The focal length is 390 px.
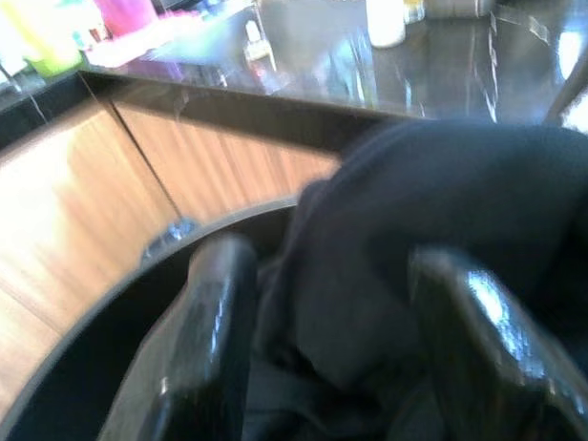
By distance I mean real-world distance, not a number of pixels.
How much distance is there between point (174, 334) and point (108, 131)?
105.6 centimetres

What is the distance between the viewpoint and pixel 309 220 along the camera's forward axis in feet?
0.557

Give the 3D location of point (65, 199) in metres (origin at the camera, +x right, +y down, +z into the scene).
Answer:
(-0.564, -0.051, 0.960)

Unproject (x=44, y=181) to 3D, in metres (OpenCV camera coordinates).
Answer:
(-0.593, -0.092, 0.924)

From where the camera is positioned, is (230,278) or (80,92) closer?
(230,278)

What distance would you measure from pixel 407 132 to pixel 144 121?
34.91 inches

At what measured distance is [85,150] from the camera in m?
0.967

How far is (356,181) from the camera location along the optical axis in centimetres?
15.0

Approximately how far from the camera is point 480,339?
0.213 ft

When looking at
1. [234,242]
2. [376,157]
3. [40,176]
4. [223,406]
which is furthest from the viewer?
[40,176]

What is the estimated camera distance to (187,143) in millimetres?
879

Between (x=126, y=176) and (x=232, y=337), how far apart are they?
109.0cm

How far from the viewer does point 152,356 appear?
62mm

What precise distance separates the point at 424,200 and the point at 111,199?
1058mm

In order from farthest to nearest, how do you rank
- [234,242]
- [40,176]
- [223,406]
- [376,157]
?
1. [40,176]
2. [376,157]
3. [234,242]
4. [223,406]

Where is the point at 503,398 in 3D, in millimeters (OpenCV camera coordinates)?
(33, 28, 60)

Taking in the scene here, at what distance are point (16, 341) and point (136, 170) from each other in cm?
50.8

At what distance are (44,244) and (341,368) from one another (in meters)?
1.011

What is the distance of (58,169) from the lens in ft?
3.072

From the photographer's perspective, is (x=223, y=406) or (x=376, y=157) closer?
(x=223, y=406)

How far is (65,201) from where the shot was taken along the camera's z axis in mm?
961

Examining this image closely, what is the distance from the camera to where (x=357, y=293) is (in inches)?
5.63

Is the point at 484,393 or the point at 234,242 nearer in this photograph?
the point at 484,393
